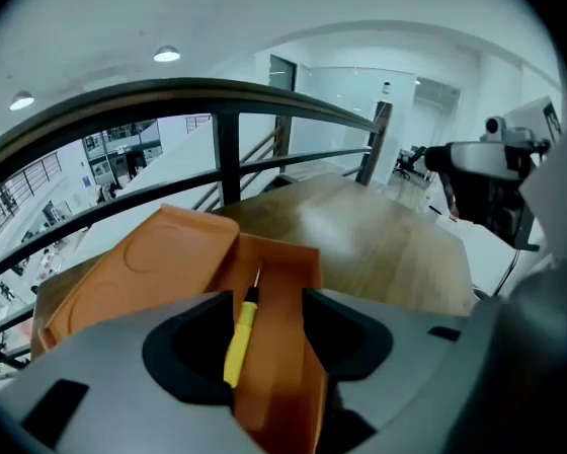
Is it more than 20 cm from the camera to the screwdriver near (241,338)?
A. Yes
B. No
B
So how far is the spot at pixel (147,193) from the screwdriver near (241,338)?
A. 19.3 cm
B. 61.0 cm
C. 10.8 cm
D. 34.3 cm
D
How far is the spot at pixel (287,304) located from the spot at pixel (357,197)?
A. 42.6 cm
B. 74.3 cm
A
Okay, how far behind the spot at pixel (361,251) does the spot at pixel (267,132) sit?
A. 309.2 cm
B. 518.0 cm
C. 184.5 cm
C
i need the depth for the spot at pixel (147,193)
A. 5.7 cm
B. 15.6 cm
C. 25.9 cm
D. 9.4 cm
C
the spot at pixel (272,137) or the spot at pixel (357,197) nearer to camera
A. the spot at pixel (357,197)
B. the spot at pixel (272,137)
A
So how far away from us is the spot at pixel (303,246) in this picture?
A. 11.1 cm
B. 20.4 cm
B
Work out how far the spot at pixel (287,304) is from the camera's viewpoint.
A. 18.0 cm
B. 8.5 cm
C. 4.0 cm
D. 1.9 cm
A
